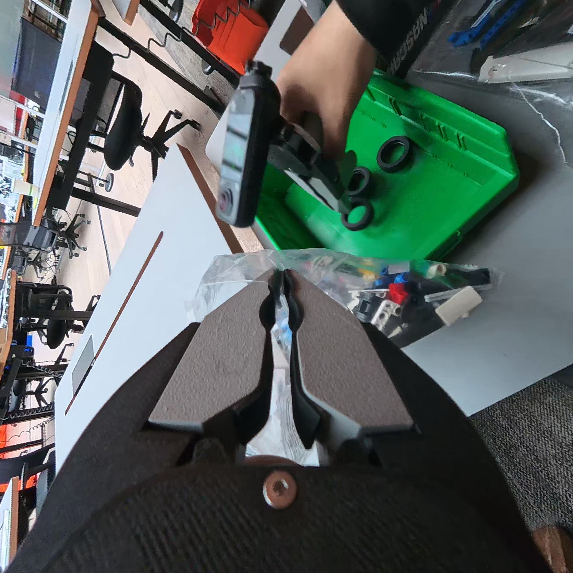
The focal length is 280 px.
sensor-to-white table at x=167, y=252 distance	0.62m
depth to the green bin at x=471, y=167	0.29m
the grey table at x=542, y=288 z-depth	0.27m
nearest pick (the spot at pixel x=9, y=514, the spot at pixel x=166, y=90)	The spot at pixel x=9, y=514
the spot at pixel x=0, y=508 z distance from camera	1.78m
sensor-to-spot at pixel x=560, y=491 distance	0.69m
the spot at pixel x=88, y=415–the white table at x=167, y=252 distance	0.64m
